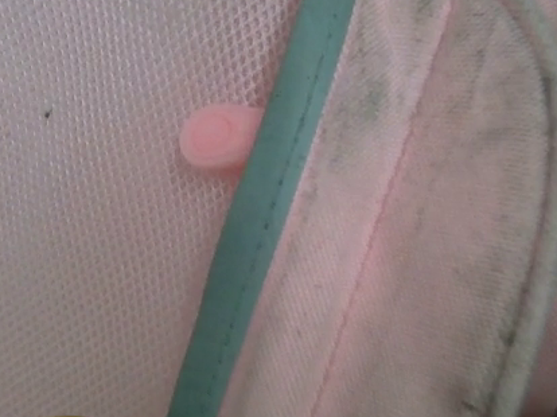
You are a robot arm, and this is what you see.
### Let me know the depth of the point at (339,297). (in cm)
10.5 cm

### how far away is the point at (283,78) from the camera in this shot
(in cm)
11.0 cm

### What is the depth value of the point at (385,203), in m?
0.108 m

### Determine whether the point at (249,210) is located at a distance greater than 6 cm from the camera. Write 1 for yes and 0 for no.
1

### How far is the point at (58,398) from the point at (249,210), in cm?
6.0 cm

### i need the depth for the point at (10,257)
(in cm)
12.3 cm

